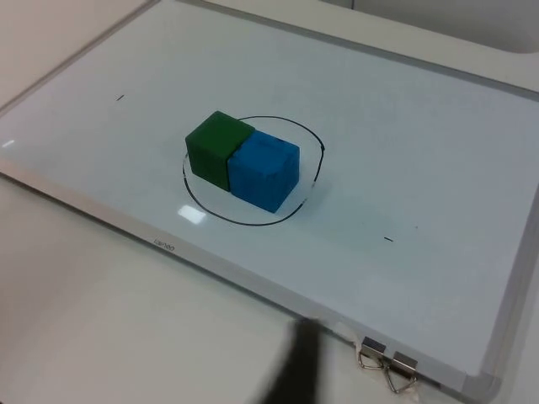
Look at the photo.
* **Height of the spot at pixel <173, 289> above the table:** 0 millimeters
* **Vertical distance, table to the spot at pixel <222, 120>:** 55 millimeters
